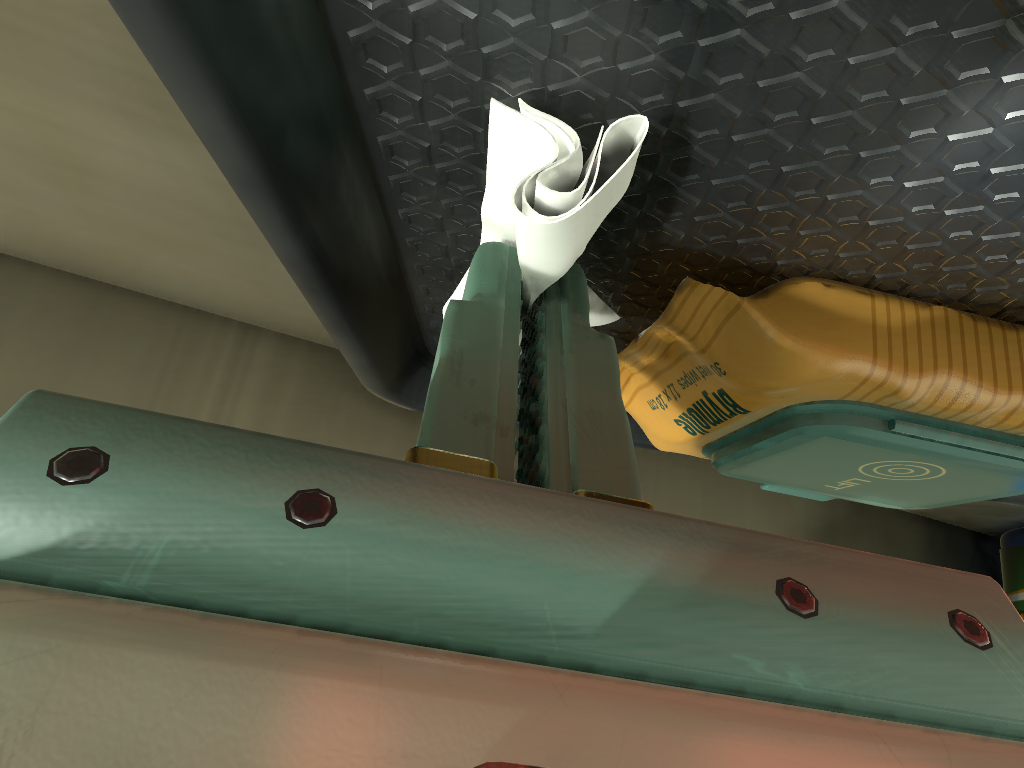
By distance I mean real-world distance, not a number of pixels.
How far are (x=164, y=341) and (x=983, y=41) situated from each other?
0.248m

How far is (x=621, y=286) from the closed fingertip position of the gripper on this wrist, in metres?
0.032

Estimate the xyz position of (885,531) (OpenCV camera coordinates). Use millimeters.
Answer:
(212, 84, 356)

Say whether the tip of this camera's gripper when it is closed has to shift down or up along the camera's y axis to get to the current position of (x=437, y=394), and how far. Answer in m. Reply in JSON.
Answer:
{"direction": "down", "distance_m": 0.025}

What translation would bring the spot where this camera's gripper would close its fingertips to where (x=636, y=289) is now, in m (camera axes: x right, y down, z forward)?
(0.031, -0.002, 0.018)

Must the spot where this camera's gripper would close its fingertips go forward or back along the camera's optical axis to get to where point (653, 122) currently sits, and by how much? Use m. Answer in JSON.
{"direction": "back", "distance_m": 0.038}

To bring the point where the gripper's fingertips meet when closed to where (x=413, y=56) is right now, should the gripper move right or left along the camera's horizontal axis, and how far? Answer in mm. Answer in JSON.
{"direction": "left", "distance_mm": 19}

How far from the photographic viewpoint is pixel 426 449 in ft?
0.268

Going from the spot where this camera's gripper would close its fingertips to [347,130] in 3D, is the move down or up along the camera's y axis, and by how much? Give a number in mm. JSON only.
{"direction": "up", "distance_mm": 28}

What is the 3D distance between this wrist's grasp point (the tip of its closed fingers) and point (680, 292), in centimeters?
3.7

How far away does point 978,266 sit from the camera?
13.7 centimetres

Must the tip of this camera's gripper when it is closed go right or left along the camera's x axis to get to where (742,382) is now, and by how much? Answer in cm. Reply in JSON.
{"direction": "right", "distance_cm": 5.3}

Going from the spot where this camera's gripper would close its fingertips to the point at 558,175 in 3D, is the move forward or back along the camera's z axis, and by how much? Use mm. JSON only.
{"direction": "back", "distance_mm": 44}

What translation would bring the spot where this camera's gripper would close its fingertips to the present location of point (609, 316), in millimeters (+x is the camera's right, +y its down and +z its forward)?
(26, 4, 29)

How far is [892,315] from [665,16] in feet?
0.293

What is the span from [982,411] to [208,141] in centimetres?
17.1

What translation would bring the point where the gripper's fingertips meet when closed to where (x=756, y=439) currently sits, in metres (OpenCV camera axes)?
(0.065, 0.039, 0.021)

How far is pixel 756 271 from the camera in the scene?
0.152 m

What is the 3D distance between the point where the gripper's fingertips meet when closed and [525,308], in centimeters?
1.9

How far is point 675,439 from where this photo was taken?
0.652 feet
